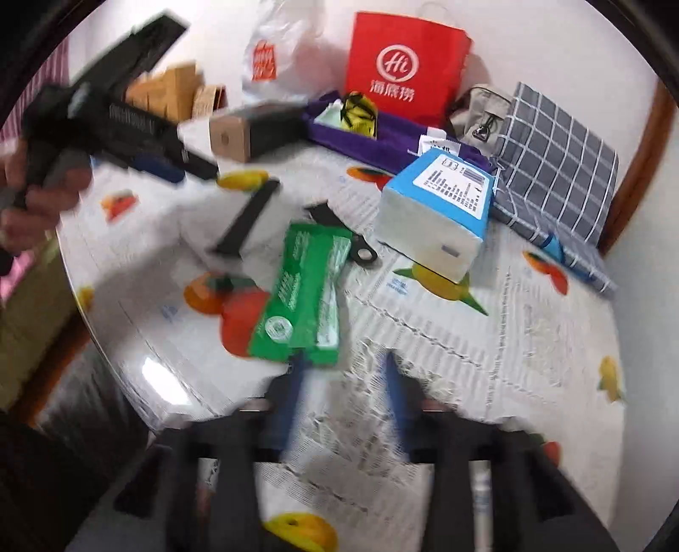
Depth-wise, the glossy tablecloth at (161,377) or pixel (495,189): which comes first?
the glossy tablecloth at (161,377)
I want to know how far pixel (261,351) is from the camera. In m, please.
about 0.151 m
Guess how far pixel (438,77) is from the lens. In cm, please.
about 35.5 cm
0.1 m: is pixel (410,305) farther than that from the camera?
yes
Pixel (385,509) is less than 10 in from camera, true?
yes
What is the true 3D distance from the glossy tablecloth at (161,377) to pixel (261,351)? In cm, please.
about 7.1 cm
